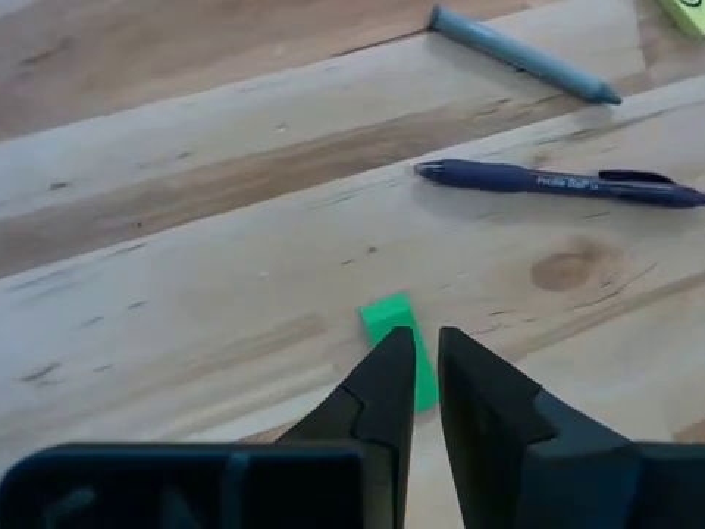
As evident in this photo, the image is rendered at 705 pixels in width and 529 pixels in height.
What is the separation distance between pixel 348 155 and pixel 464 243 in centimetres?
6.0

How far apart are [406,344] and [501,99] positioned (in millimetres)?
140

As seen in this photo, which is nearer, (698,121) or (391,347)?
(391,347)

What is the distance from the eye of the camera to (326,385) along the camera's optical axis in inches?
7.77

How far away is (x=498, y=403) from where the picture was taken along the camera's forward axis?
2.68 inches

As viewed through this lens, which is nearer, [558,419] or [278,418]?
[558,419]

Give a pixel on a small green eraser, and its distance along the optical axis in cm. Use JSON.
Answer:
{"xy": [389, 315], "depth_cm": 19.5}

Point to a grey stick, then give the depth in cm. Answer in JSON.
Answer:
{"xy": [522, 56], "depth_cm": 18.9}

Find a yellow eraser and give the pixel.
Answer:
(695, 12)

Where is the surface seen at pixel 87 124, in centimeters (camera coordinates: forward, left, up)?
(17.5, 9.3, 5.0)

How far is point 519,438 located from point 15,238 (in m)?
0.19

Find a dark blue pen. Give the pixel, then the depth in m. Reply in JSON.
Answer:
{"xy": [563, 182], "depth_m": 0.193}

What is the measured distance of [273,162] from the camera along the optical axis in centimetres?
18.5

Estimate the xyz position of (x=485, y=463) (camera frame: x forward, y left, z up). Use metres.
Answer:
(0.070, -0.020, -0.030)

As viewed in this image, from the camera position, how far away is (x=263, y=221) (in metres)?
0.19

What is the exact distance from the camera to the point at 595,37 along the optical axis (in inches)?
7.67

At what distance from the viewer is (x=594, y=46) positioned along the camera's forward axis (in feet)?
0.64

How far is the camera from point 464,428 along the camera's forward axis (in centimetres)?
8.0

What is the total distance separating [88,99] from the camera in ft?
0.57

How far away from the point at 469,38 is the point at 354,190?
7.6 cm

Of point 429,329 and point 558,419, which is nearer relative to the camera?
point 558,419
